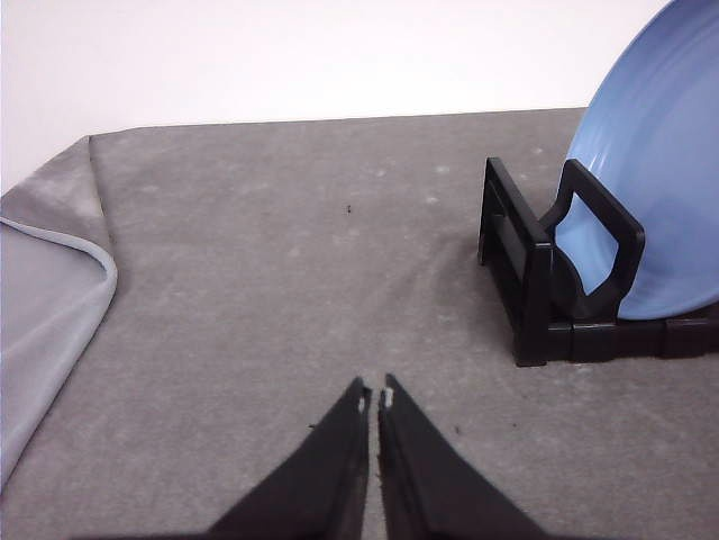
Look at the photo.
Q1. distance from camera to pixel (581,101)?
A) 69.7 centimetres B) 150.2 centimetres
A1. A)

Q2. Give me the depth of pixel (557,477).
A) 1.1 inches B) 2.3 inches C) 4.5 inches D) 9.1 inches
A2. D)

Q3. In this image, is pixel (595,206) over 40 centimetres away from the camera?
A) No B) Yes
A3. A)

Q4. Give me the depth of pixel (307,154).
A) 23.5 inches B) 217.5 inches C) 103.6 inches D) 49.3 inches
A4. A)

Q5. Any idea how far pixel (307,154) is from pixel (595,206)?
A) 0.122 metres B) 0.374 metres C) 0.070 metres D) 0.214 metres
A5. B)

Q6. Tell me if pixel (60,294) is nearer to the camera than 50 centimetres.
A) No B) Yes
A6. B)

